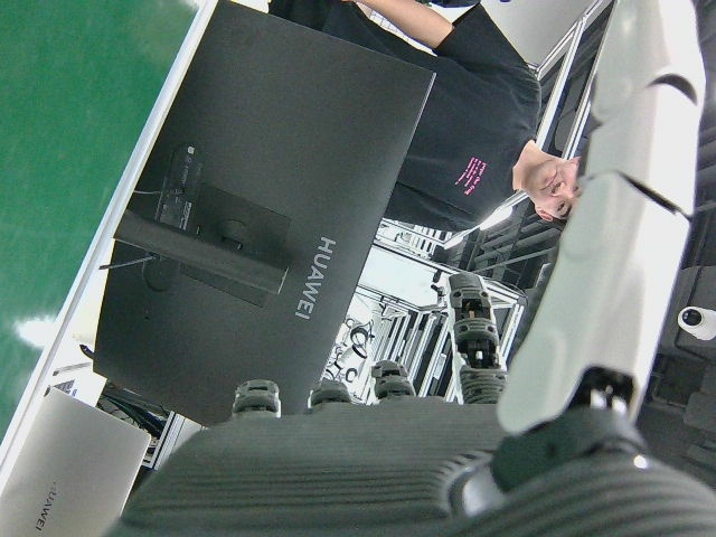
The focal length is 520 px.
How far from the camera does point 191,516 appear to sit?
84 millimetres

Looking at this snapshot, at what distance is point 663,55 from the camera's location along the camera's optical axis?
0.086m

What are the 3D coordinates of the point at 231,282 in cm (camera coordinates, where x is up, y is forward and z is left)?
(-1.3, 65.2, 16.1)

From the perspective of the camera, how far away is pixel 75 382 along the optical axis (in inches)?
36.94

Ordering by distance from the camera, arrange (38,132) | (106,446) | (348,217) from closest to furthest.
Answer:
(38,132) → (348,217) → (106,446)

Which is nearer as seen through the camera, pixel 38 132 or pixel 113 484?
pixel 38 132

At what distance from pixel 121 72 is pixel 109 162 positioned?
0.042 meters

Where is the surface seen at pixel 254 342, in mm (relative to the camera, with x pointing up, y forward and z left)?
(-90, 663, 134)

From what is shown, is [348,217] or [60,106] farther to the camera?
[348,217]

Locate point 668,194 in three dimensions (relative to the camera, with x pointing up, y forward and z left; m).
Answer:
(0.012, 0.078, -0.047)

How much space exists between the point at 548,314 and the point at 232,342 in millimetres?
624

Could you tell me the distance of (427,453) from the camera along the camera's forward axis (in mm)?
89

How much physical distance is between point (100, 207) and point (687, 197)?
9.36 inches

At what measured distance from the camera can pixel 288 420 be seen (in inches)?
4.08

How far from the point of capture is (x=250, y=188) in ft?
2.047

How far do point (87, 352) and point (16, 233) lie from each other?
0.792 m

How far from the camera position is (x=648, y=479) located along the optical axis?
0.217ft

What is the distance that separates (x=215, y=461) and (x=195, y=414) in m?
0.663

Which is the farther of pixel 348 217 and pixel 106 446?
pixel 106 446

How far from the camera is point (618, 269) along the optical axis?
0.077m

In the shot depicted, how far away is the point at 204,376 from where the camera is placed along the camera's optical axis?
68.9 centimetres

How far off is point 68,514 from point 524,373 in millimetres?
894

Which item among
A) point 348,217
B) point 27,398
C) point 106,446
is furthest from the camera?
point 106,446
